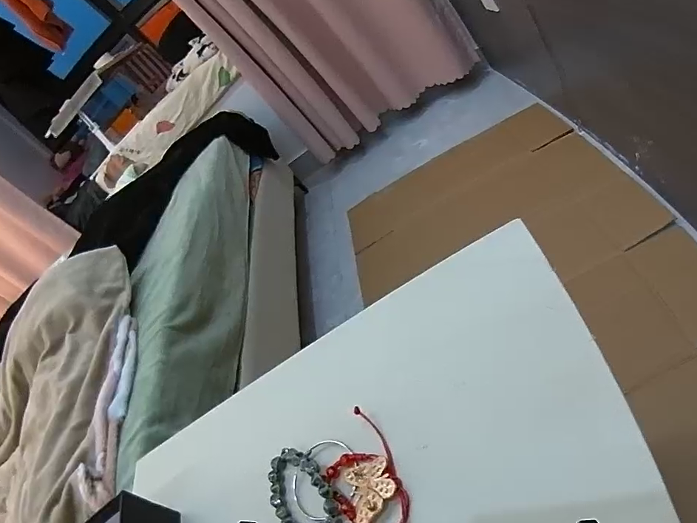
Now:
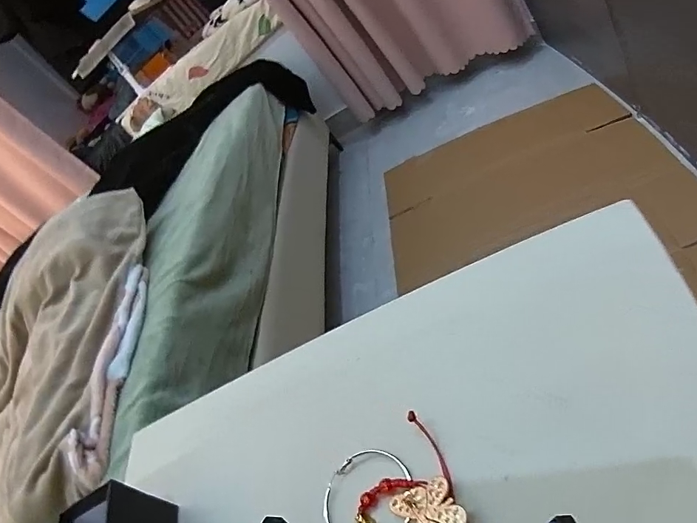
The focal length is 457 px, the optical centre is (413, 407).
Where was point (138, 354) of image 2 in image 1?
[134, 395]
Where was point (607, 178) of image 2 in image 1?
[555, 194]
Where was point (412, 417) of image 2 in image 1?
[357, 411]
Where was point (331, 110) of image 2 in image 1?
[293, 154]
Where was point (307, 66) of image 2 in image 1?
[267, 114]
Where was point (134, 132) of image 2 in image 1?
[109, 189]
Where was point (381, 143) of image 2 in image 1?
[342, 182]
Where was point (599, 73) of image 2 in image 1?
[541, 93]
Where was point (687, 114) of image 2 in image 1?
[620, 123]
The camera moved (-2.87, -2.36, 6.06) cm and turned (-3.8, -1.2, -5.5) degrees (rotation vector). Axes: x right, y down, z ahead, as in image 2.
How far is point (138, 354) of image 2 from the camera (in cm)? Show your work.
Same point in image 1: (134, 395)
Lens distortion: too large to triangulate
Estimated depth ≈ 47.5 cm
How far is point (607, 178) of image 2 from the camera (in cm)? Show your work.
Same point in image 1: (555, 194)
Lens distortion: too large to triangulate
Estimated depth ≈ 79.8 cm
